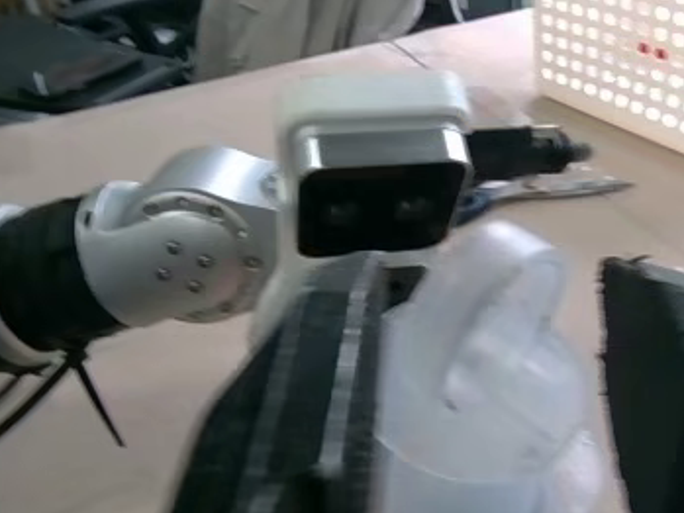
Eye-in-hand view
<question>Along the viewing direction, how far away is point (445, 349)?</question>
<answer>Approx. 14.7 centimeters.</answer>
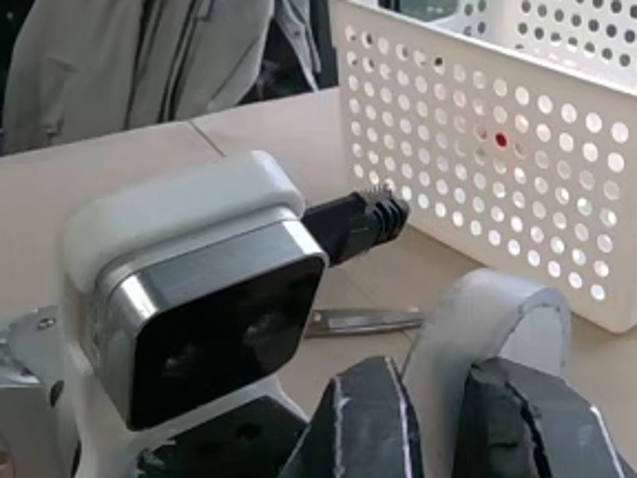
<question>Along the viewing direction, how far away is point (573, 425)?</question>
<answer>Approx. 7.7 centimeters.</answer>
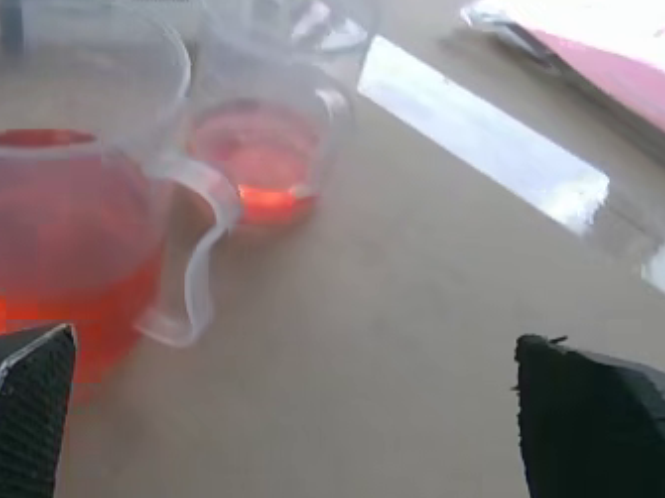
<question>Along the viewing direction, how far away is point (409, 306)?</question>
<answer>Approx. 31.6 centimeters.</answer>
